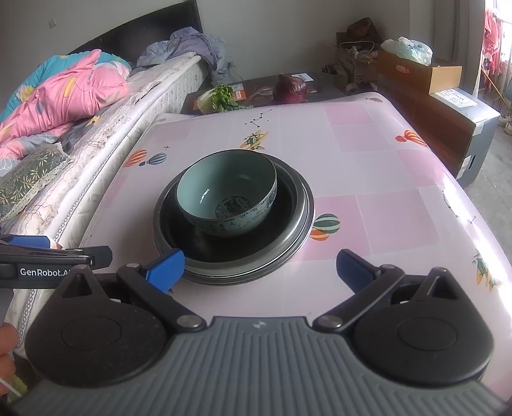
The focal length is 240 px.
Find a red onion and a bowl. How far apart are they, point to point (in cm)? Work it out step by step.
Red onion: at (290, 90), depth ~ 61.4 cm
Bowl: at (226, 192), depth ~ 31.5 cm
Offset across the image ~ 31.4 cm
Depth offset = 61.4 - 31.5 = 29.9 cm
Straight-line distance = sqrt(offset across the image**2 + depth offset**2) = sqrt(31.4**2 + 29.9**2) = 43.4 cm
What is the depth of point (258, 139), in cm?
45.9
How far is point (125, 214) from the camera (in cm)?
35.7
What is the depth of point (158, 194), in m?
0.379
